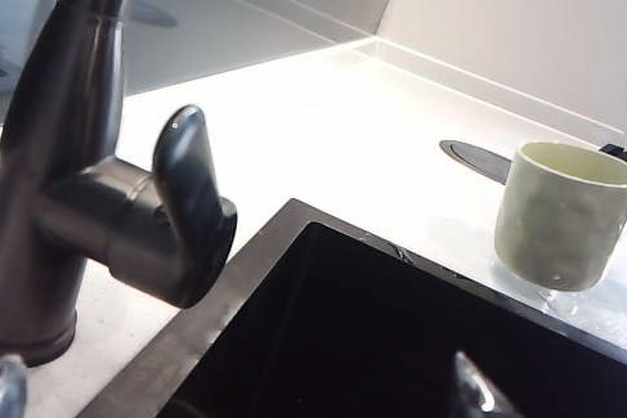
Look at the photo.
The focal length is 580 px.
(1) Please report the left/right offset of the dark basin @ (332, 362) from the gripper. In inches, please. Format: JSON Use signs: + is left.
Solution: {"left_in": -1.6}
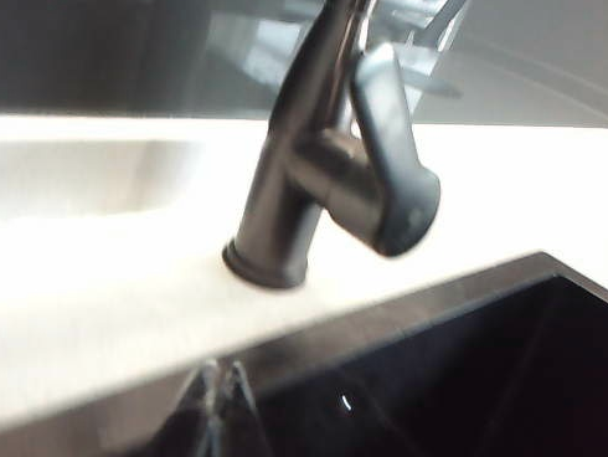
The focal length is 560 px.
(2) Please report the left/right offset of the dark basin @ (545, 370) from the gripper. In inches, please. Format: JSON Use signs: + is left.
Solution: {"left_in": -8.1}
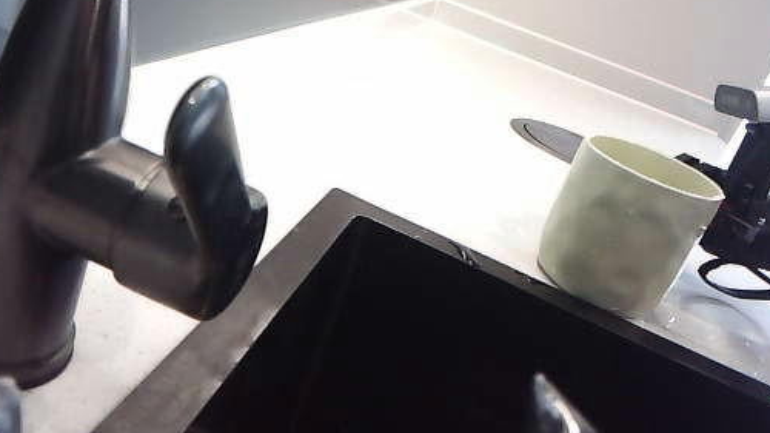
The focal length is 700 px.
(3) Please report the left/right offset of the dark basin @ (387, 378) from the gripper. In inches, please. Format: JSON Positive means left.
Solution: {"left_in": -1.6}
